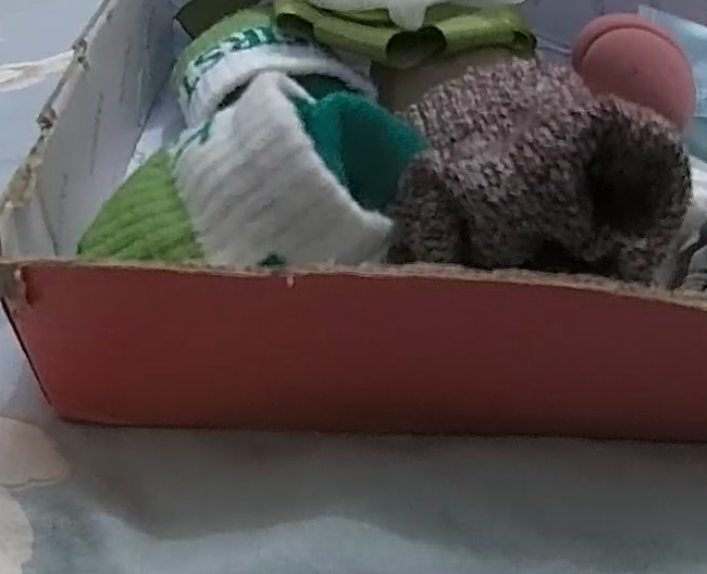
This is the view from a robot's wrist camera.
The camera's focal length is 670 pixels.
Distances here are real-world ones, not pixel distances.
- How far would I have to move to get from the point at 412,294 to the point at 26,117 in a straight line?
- The 3D distance between the point at 412,294 and the point at 26,117 comes to 181 mm.
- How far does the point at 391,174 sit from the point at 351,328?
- As the crow flies, the point at 351,328 to the point at 391,174 is 35 mm.
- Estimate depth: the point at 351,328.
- The distance from the camera to the point at 351,328 is 109 mm.
